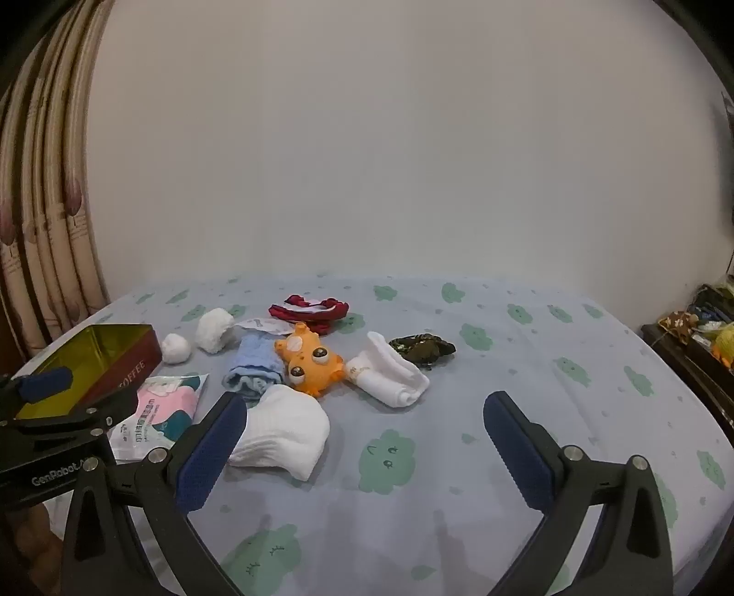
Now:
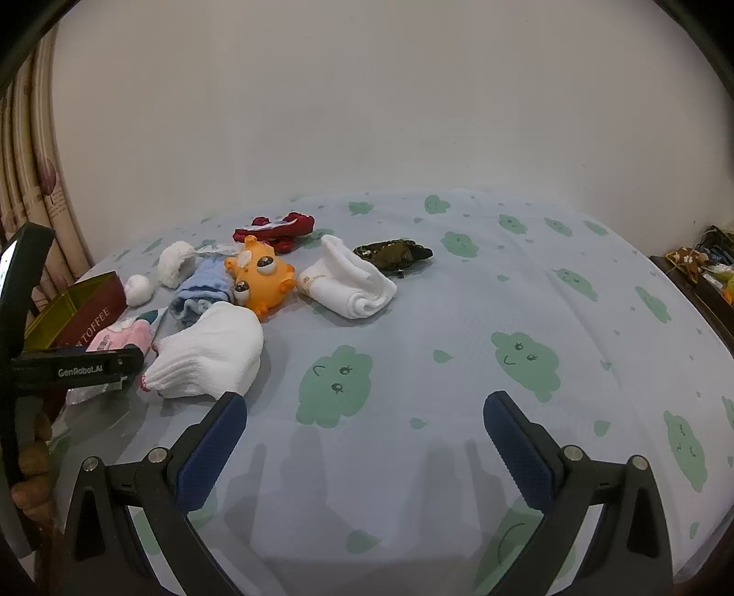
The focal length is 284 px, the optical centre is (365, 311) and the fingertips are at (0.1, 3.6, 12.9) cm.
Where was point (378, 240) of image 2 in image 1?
[408, 334]
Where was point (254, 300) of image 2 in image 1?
[307, 384]
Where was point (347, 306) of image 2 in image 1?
[393, 398]
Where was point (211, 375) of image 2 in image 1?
[289, 454]
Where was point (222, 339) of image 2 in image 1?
[296, 424]
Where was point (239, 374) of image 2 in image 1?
[316, 455]
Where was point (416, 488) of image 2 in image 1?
[457, 536]
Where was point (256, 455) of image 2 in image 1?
[328, 517]
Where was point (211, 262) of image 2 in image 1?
[256, 338]
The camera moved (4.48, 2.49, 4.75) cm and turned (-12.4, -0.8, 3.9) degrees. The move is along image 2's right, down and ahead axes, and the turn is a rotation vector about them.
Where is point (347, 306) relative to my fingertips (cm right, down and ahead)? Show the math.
Same point in image 1: (393, 398)
Lens distortion: small
Corrected for the turn = (393, 398) rotated by (12.4, 0.8, -3.9) degrees = (399, 332)
Disparity in x = 399 - 347 = 52 px
Pixels from centre = 399 - 365 = 34 px
Depth = (focal length * move right - pixels from centre * move ahead) / disparity = (284 * 4.48 - 34 * 4.75) / 52 = (1272.32 - 161.5) / 52 = 1110.82 / 52 = 21.4 cm
Right of the camera = (x - centre x) * depth / focal length = (347 - 365) * 21.4 / 284 = -1.4 cm
Down from the camera = (y - centre y) * depth / focal length = (306 - 311) * 21.4 / 284 = -0.4 cm
From the fingertips = (right, down, depth) - fingertips = (-1.4, -0.4, 21.4) - (0.1, 3.6, 12.9) = (-1.5, -4.0, 8.5) cm
Is that point where the fingertips would close? no
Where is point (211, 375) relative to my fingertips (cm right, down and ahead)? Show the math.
Same point in image 1: (289, 454)
Lens distortion: too large to triangulate
Estimated depth ≈ 14.3 cm
Right of the camera ≈ -8.9 cm
Down from the camera ≈ 3.7 cm
From the fingertips = (right, down, depth) - fingertips = (-8.9, 3.7, 14.3) - (0.1, 3.6, 12.9) = (-9.0, 0.1, 1.4) cm
Is that point where the fingertips would close? no
